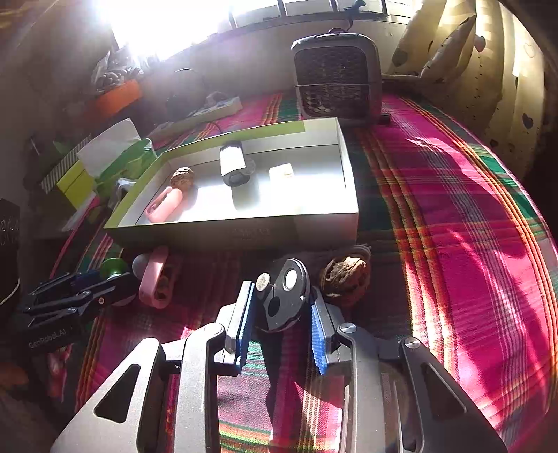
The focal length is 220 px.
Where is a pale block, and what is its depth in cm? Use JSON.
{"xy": [281, 173], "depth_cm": 17.0}
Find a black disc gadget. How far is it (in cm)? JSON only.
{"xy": [284, 297], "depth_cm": 10.5}
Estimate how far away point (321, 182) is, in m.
0.188
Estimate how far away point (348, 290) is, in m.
0.100
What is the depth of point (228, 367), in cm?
6.6
